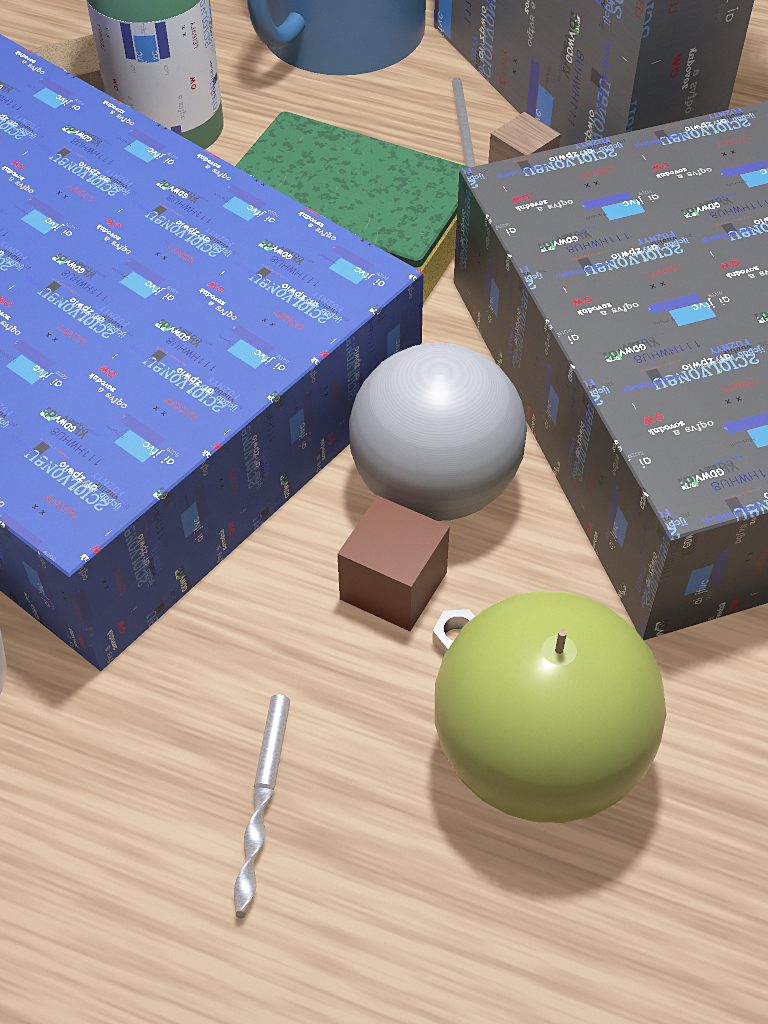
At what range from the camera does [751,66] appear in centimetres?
70.1

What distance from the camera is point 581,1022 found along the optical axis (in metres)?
0.412

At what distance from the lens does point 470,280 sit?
1.898 ft

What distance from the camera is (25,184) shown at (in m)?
0.552

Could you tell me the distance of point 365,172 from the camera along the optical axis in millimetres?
602

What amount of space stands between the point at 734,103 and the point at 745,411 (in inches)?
10.77

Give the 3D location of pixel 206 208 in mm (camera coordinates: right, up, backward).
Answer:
(-71, 122, -543)

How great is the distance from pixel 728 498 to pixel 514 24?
305 mm

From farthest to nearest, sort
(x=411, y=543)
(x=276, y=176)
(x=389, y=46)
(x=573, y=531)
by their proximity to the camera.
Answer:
1. (x=389, y=46)
2. (x=276, y=176)
3. (x=573, y=531)
4. (x=411, y=543)

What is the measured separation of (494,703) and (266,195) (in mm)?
246

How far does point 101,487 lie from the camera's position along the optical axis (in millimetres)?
458

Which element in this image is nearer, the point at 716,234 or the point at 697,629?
the point at 697,629

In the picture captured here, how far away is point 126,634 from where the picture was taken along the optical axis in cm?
48.5

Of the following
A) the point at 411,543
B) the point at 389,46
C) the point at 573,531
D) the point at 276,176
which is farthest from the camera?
the point at 389,46

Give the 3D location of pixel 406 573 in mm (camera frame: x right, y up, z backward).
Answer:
(8, -22, -475)

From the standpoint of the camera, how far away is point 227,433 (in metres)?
0.472

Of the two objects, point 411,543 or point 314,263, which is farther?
point 314,263

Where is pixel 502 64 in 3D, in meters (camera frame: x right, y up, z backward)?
(0.059, 0.222, -0.672)

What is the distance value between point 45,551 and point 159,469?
48 mm

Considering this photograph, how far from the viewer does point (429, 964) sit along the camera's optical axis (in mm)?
423

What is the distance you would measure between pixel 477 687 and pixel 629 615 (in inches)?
4.16

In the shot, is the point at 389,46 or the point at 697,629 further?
the point at 389,46

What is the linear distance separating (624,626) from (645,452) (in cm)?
6.8
